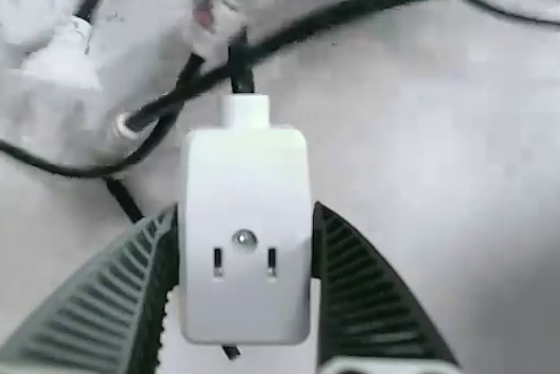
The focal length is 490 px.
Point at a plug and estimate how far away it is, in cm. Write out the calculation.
Pixel: (245, 199)
Edge pixels: (243, 342), (246, 95)
Size in pixels = sqrt((246 - 243)^2 + (342 - 95)^2) = 247 px
True size: about 5.7 cm
Depth = focal length * true size / size in pixels = 490 * 5.7 / 247 = 11.3 cm
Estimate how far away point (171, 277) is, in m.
0.112
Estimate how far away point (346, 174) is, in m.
0.199
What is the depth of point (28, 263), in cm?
21.3
